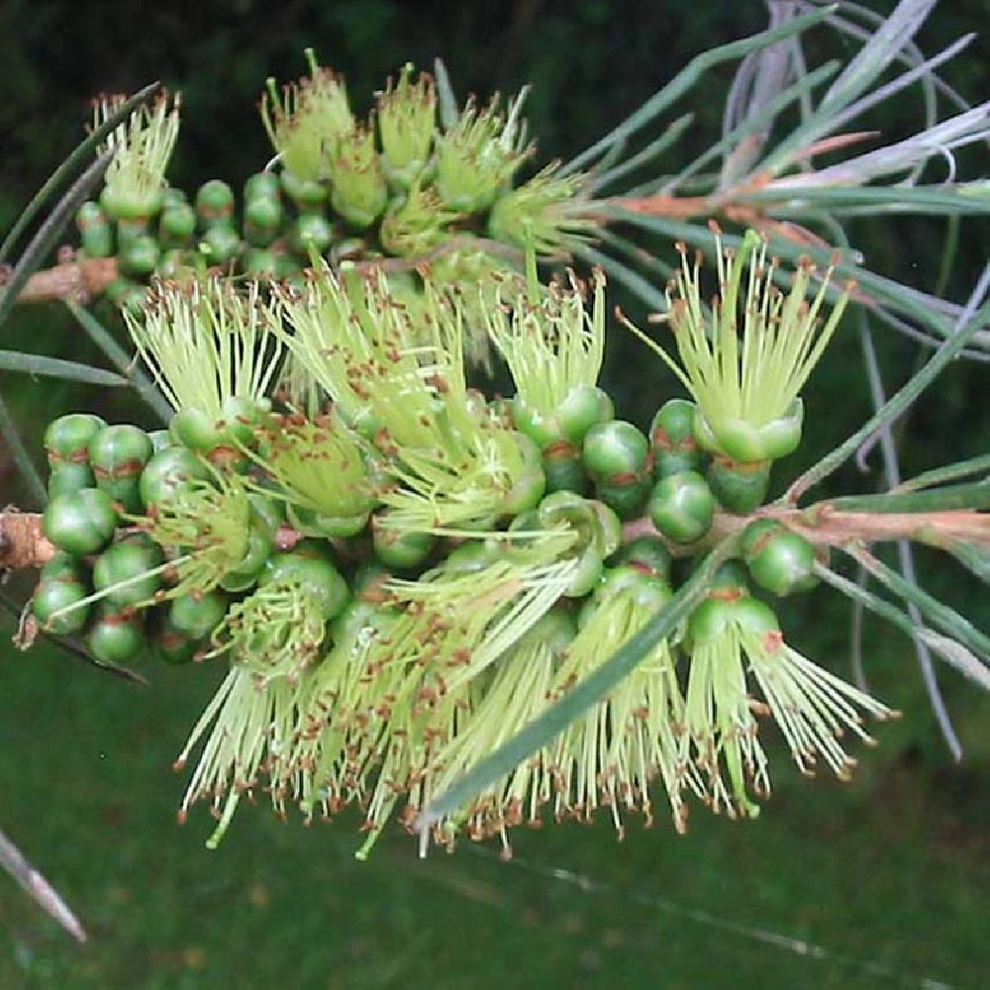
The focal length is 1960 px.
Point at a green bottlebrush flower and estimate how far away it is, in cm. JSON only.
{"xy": [411, 401], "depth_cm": 14.0}
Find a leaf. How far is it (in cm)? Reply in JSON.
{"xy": [578, 692], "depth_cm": 11.1}
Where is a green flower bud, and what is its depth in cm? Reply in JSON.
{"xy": [675, 440], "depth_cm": 14.0}
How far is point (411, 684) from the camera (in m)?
0.14
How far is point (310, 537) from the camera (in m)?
0.14
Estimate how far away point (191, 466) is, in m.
0.14
